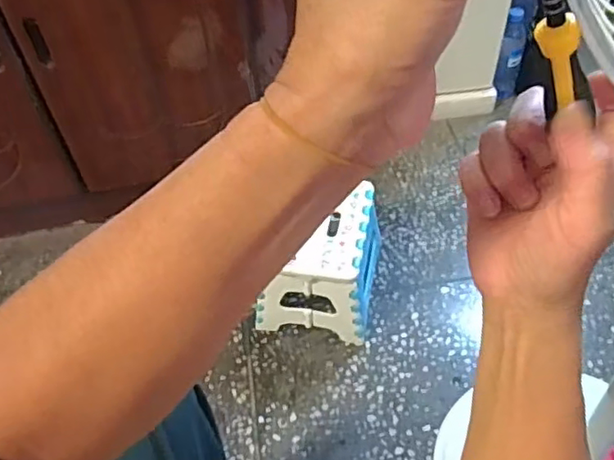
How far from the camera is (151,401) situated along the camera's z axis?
239mm

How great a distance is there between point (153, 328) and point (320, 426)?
2.443ft

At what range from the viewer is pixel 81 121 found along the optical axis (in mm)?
981

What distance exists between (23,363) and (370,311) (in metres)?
0.849

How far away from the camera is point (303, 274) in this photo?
0.911 meters

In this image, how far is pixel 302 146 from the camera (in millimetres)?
203

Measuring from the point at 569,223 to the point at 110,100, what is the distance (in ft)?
2.766

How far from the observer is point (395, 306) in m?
1.040

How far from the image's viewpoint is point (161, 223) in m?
0.214

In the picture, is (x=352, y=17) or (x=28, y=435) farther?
(x=28, y=435)

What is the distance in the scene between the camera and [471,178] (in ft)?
1.039

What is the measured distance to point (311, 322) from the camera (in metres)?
0.988

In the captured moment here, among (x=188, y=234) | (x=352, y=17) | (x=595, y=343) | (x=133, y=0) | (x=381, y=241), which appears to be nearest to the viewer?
(x=352, y=17)

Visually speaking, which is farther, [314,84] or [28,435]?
[28,435]

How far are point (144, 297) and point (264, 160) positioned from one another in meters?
0.065

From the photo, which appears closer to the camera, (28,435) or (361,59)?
(361,59)

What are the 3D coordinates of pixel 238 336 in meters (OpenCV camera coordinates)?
(-0.113, 0.177, 1.017)

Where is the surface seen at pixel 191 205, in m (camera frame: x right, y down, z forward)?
(-0.040, -0.008, 0.211)

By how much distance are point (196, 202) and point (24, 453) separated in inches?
4.33

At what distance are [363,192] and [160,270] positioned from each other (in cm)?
78.6

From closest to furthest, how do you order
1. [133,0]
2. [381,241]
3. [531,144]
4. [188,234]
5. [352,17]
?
[352,17], [188,234], [531,144], [133,0], [381,241]

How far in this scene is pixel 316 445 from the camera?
89.5 cm

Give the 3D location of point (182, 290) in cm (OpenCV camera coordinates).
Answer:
(-4.4, 2.1, 21.6)
